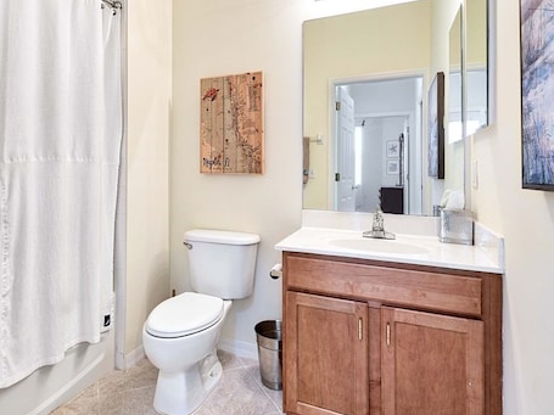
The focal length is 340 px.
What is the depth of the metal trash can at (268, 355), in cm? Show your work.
Opposite edges: (267, 319), (271, 389)
True span ≈ 37.5 cm
Apparent span = sqrt((271 - 267)^2 + (389 - 319)^2) = 70 px
Depth = focal length * true span / apparent span = 340 * 37.5 / 70 = 182.1 cm
